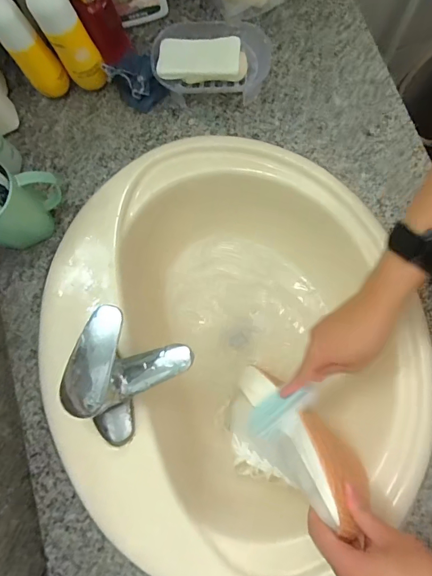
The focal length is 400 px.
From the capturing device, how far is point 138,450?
48.4 centimetres

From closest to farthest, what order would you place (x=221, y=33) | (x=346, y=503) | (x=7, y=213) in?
1. (x=346, y=503)
2. (x=7, y=213)
3. (x=221, y=33)

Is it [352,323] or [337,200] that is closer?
[352,323]

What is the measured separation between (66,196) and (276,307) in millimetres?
330

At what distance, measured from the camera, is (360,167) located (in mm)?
509

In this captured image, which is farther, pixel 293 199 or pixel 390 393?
pixel 293 199

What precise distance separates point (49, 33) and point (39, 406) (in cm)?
43.1

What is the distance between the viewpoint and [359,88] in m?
0.52

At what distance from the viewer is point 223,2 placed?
0.54m

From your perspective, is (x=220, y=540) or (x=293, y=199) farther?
(x=293, y=199)

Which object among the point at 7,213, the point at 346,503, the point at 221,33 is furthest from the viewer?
the point at 221,33

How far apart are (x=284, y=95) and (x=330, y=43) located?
0.11 metres

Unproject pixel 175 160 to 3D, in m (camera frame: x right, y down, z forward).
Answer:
(-0.052, -0.172, 0.525)

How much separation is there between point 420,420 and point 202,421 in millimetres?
274

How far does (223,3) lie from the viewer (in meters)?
0.54

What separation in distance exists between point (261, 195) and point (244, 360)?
23.9cm

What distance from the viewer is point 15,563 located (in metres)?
0.44

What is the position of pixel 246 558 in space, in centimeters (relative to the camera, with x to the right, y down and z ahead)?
(3.6, 28.3, 46.0)

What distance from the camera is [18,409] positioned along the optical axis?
20.17 inches

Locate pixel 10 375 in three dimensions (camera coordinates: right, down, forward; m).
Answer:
(-0.241, 0.100, 0.518)

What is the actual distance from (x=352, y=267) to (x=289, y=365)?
0.563 ft

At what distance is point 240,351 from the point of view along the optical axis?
0.59 metres

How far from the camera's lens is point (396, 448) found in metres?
0.47
